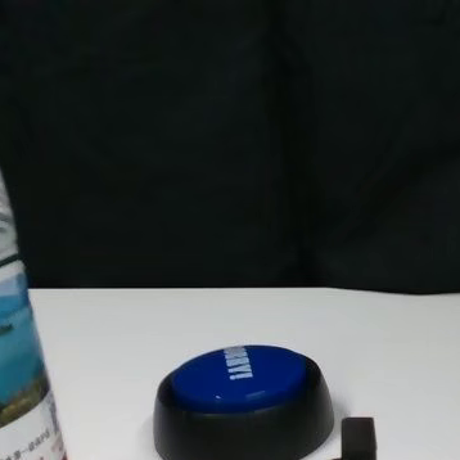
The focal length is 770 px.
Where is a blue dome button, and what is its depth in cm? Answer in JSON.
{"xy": [233, 379], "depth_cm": 35.7}
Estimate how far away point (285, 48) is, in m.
0.542
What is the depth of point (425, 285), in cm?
56.8
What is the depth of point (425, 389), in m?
0.419
